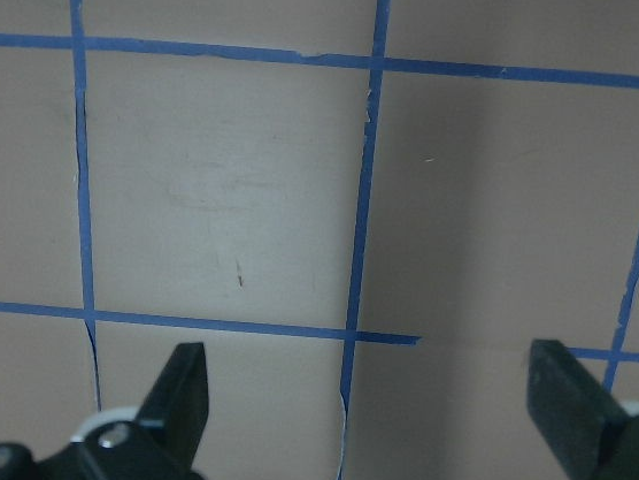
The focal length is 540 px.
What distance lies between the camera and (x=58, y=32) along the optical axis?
42.3 cm

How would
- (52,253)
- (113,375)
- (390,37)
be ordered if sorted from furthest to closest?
1. (113,375)
2. (52,253)
3. (390,37)

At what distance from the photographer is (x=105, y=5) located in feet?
1.361

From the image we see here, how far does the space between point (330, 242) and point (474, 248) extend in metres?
0.123

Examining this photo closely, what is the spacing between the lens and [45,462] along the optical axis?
103 mm

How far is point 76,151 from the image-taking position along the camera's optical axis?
1.473ft

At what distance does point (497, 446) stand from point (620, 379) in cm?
12.8

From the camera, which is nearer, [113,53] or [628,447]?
[628,447]

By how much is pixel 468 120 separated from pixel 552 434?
337 millimetres

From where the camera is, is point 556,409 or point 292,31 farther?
point 292,31

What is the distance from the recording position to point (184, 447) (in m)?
0.123

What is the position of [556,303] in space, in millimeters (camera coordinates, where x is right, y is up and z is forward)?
(208, -56, 471)

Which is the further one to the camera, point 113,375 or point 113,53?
point 113,375

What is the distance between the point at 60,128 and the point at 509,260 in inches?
15.49

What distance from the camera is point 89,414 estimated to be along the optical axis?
525 millimetres

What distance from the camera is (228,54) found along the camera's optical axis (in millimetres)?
420

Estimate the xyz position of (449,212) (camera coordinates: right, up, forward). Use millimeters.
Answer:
(110, 23, 451)

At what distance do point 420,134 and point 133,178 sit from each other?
24.1cm

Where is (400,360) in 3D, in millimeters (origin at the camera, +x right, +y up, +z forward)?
(74, -110, 493)

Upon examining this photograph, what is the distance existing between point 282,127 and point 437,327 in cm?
22.2

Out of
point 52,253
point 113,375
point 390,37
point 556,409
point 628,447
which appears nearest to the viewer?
point 628,447

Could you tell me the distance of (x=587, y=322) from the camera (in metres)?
0.474

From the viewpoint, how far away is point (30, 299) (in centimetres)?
49.2
